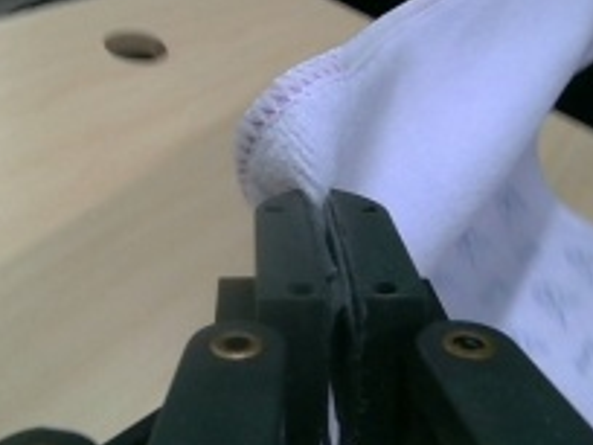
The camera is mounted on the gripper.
Operator: Depth to point (47, 135), please. In centimeters, please.
Robot: 37.6
Operator: Say the depth of point (18, 222). In centimeters, please.
Robot: 31.8
Operator: Of point (437, 24) and point (146, 269), which is a longer way from the camera?
Robot: point (146, 269)
Operator: Report the depth value at point (385, 312). In centimeters, please.
Robot: 7.9
Operator: How far does point (582, 365) lie from the point of view of this shot, in centimeters?
Robot: 34.7
Operator: Need depth of point (196, 251) from the camera. In centimeters, please.
Robot: 33.9
Operator: Please give distance of point (582, 365) from point (146, 269). In centimeters, please.
Robot: 23.6
